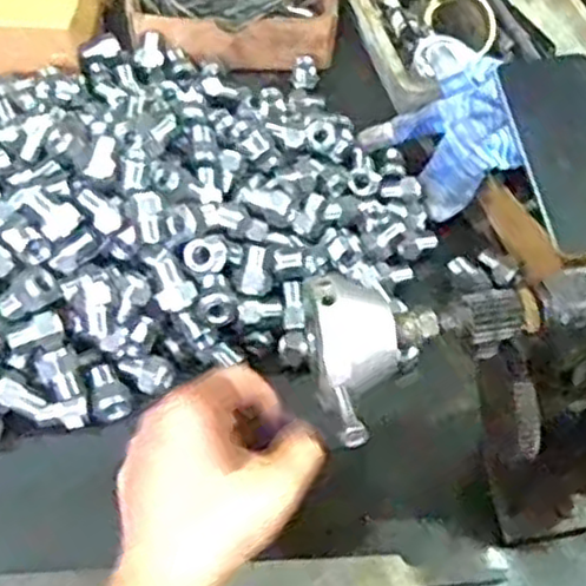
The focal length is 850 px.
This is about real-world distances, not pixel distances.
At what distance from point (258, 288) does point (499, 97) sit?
23.0 cm

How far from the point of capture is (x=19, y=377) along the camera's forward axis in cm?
48.2

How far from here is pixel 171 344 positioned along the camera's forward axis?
1.675 feet

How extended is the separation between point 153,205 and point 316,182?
0.132m

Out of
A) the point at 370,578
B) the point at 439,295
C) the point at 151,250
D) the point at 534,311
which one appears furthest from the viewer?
the point at 439,295

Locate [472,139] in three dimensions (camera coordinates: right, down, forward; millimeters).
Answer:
(124, -106, 576)

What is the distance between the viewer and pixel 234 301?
0.492m

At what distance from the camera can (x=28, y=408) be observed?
1.591 feet

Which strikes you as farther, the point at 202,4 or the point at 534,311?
the point at 202,4

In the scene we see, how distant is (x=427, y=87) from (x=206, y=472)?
337 mm

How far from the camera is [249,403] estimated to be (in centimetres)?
41.1

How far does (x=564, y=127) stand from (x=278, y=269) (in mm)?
246

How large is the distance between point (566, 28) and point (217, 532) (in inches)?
19.53

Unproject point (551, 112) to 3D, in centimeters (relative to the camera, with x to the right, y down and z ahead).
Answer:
(18.9, -13.2, 60.3)

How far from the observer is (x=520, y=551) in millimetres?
463

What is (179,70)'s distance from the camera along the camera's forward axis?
66.4cm

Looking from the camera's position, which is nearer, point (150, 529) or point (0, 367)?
point (150, 529)

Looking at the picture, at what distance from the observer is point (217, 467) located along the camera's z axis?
37.3cm

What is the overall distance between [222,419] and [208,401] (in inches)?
0.40

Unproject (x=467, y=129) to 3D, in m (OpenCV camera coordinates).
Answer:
(0.122, -0.114, 0.579)

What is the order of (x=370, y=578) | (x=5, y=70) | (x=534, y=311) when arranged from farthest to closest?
(x=5, y=70) → (x=370, y=578) → (x=534, y=311)

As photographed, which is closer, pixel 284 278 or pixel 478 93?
pixel 284 278

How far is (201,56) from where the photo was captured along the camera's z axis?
2.238 ft
